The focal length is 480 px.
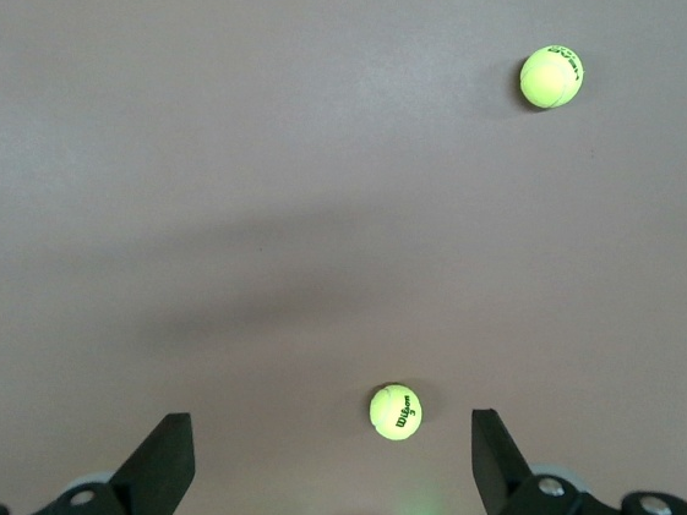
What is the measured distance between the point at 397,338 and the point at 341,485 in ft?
0.79

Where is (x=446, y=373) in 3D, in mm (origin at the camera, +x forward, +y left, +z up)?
(645, -141, -159)

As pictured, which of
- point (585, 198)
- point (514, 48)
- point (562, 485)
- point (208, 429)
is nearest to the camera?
point (562, 485)

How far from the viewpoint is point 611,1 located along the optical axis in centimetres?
52.5

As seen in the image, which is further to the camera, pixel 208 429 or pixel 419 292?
pixel 208 429

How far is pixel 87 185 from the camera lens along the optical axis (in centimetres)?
59.0

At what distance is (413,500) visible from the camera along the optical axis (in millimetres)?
698

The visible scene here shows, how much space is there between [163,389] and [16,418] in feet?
0.69

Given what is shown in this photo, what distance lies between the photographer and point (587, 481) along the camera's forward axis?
2.246 ft

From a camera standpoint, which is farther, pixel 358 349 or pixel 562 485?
pixel 358 349

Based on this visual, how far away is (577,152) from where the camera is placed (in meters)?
0.57

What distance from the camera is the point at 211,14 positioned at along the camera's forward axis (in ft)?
1.77

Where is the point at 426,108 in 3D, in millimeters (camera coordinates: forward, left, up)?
(560, -100, 179)

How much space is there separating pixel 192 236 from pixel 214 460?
0.32 meters

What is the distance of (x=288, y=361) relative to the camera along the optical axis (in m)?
0.64

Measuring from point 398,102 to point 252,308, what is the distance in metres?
0.32

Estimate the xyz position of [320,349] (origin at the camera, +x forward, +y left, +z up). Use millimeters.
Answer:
(639, 30, -122)

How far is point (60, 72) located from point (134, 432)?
47.6 cm

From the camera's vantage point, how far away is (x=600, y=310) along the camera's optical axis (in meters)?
0.62

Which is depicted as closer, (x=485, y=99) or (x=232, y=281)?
(x=485, y=99)

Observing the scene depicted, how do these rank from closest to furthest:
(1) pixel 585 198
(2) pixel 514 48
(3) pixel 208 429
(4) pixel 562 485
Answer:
1. (4) pixel 562 485
2. (2) pixel 514 48
3. (1) pixel 585 198
4. (3) pixel 208 429

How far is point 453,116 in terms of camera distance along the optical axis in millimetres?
562

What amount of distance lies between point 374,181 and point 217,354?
12.18 inches
